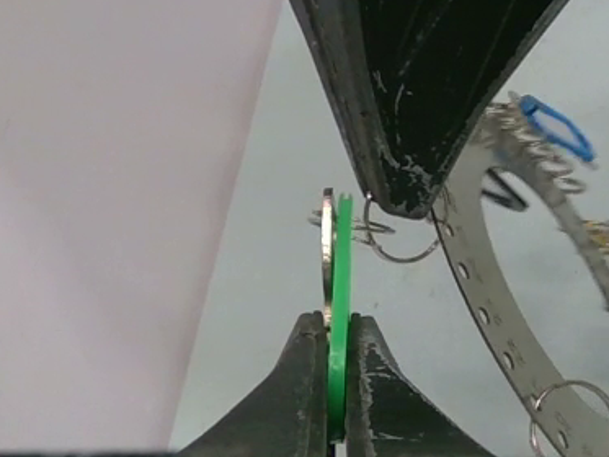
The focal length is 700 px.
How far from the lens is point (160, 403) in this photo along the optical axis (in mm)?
701

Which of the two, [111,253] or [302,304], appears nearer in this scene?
[302,304]

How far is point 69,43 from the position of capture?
25.30 inches

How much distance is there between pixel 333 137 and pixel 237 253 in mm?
156

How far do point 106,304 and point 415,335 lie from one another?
1.037ft

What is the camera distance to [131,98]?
2.224 feet

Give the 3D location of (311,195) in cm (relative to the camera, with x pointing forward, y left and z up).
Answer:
(63.4, -0.7, 3.0)

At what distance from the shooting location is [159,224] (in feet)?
2.29

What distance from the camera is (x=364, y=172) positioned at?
153 millimetres

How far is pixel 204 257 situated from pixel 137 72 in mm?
192

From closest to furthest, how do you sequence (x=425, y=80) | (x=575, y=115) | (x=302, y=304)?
(x=425, y=80) → (x=575, y=115) → (x=302, y=304)

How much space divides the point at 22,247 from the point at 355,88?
1.797ft

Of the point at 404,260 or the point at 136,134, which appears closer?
the point at 404,260

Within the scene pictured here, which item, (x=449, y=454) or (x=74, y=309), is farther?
(x=74, y=309)

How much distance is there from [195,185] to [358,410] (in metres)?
0.64

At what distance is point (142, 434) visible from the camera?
691 mm

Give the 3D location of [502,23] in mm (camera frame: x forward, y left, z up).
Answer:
(140, -40, 41)

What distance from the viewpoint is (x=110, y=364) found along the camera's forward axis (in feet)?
2.20

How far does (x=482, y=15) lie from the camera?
0.453 feet

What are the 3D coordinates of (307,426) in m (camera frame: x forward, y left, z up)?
(0.087, -0.001, -0.025)

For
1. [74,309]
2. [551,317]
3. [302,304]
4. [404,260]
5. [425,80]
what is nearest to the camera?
[425,80]

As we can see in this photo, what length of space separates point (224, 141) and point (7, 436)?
343mm

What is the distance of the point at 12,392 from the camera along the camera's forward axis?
619mm
